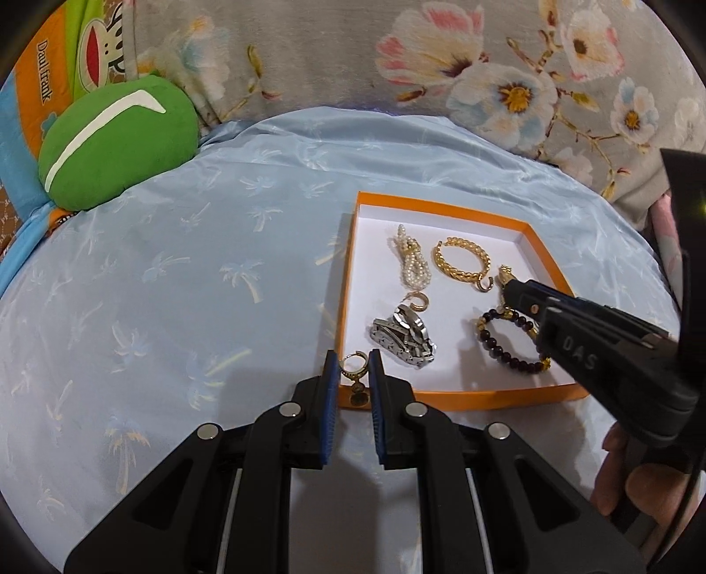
Q: distance between the point at (516,141) and the blue bedspread at (177,247)? Reply in plain English.
The point at (516,141) and the blue bedspread at (177,247) are 597 millimeters apart.
the camera and the blue bedspread at (177,247) more than 100 millimeters apart?
Yep
Which lies at the greater depth: the point at (548,425) or the point at (176,442)? Reply in plain English.
Of the point at (548,425) and the point at (176,442), the more remote from the camera is the point at (548,425).
For the point at (244,248) and the point at (342,132), whose distance to the camera is larger? Reply in plain English.
Of the two, the point at (244,248) and the point at (342,132), the farther is the point at (342,132).
What depth does the camera see the point at (516,141) at? Reply in plain English.
The point at (516,141) is at a depth of 417 millimeters.
Which one is closer up, the point at (373,240) or the point at (322,500)? Reply in plain English.
Between the point at (373,240) and the point at (322,500), the one closer to the camera is the point at (322,500).
How far apart, point to point, are the point at (373,240) and the point at (322,500)? Reply in plain English.
A straight line from the point at (373,240) to the point at (322,500) would be 219 millimeters long.
